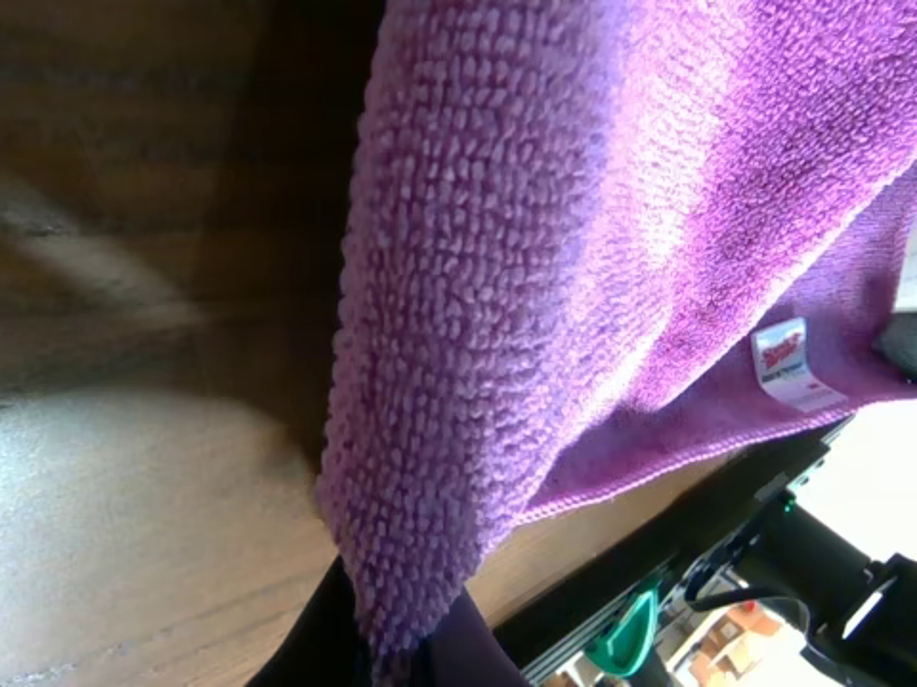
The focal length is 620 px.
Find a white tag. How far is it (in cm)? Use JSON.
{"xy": [791, 384], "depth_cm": 21.3}
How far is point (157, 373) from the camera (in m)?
0.08
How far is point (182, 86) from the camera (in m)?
0.06
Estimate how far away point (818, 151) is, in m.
0.14
